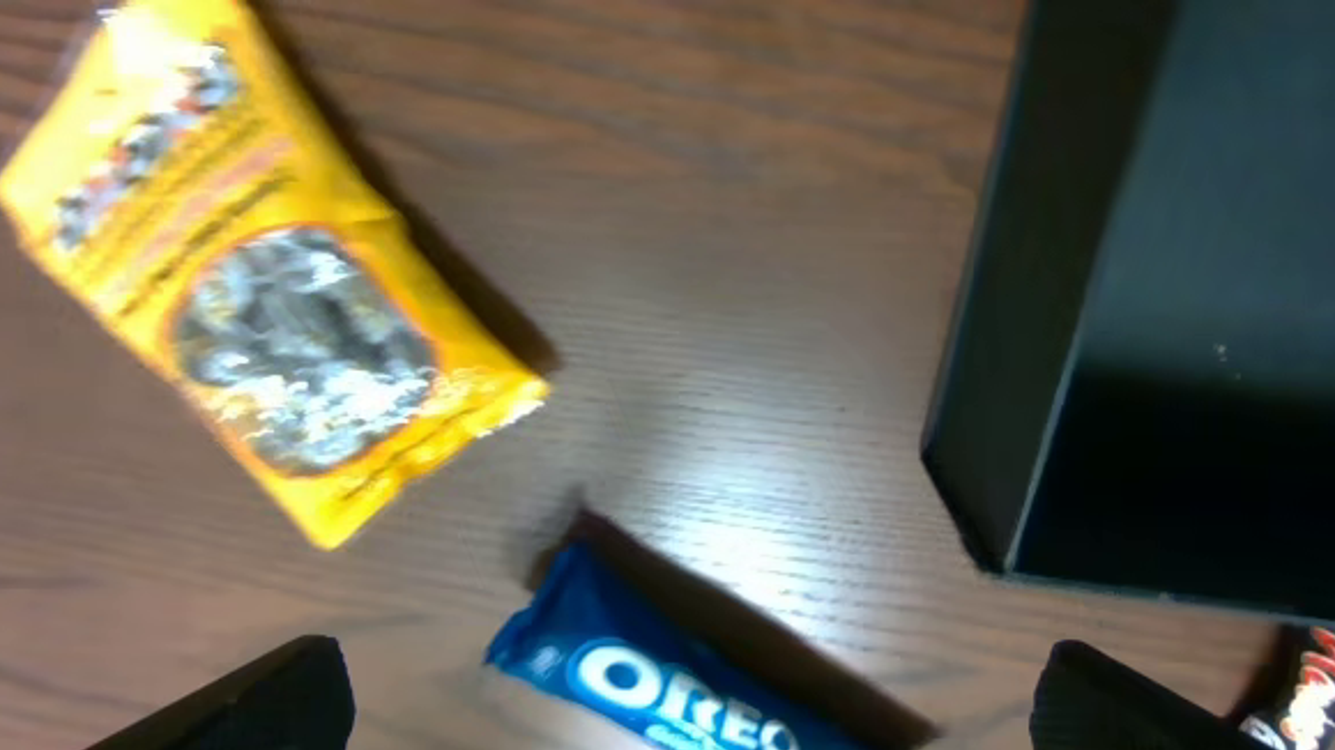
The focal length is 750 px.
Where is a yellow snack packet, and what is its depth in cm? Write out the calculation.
Pixel: (185, 196)
Endpoints: (79, 58), (412, 477)
Size in pixels = sqrt((412 - 79)^2 + (477 - 58)^2) = 535 px
Physical size: about 16.6 cm
Distance = focal length * physical size / size in pixels = 750 * 16.6 / 535 = 23.3 cm
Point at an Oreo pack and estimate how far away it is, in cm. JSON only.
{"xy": [590, 645], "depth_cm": 26.3}
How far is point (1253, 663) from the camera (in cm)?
28.5
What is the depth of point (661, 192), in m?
0.24
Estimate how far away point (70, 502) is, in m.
0.30
